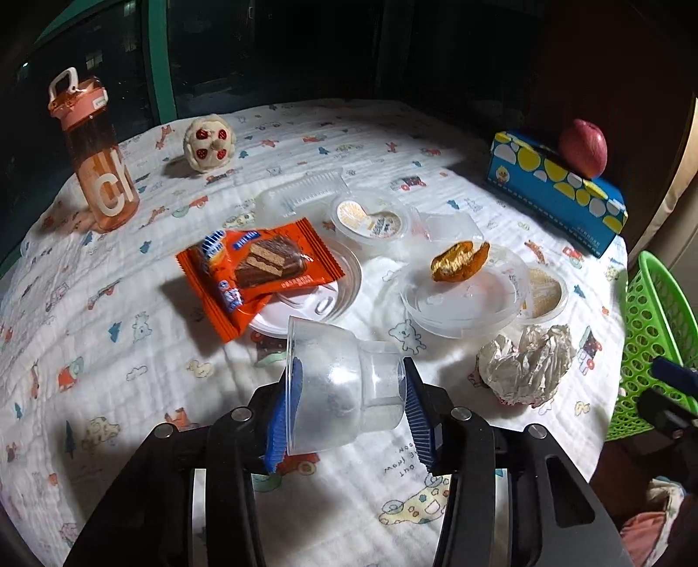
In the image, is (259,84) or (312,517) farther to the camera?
(259,84)

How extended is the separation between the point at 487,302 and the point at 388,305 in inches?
2.87

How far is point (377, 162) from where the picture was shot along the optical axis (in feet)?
1.164

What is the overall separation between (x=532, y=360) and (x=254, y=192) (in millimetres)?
309

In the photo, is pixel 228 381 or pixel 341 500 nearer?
pixel 341 500

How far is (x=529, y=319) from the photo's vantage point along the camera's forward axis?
0.150 metres

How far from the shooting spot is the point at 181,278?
205mm

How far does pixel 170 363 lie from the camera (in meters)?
0.157

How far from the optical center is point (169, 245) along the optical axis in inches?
8.94

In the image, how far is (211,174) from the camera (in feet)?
1.062

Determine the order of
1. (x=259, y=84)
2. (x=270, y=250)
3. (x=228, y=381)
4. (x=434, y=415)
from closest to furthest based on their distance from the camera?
1. (x=434, y=415)
2. (x=228, y=381)
3. (x=270, y=250)
4. (x=259, y=84)

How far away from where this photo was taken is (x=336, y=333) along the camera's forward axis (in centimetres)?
11.6

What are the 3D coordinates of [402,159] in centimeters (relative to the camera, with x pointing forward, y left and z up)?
(36.9, -8.2, 21.1)

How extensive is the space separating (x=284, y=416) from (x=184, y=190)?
1.141 feet

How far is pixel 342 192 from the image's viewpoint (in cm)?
22.5

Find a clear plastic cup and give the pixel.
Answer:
[340,392]

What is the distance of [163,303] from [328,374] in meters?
0.171

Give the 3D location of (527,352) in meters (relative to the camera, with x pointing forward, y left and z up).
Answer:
(0.126, -0.102, -0.031)
